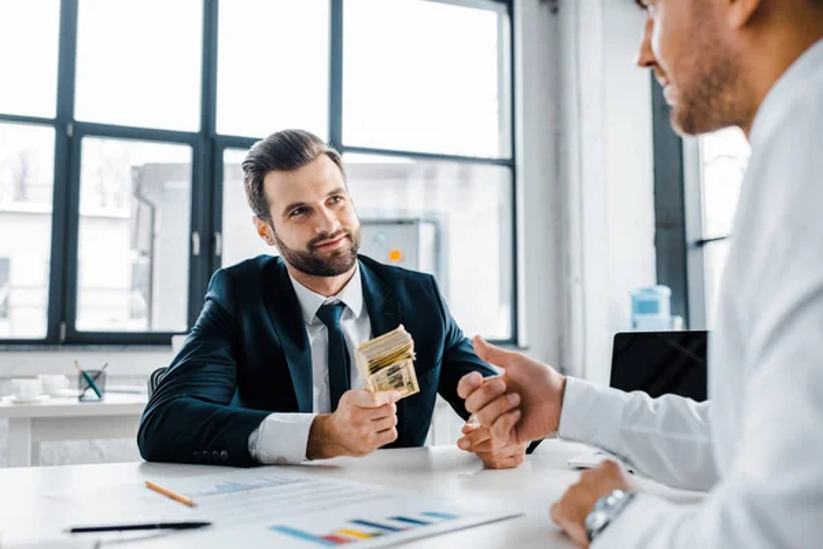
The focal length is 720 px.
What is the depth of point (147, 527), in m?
0.79
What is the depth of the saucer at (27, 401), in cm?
265.4
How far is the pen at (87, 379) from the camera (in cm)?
279.9
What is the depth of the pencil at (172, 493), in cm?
97.2
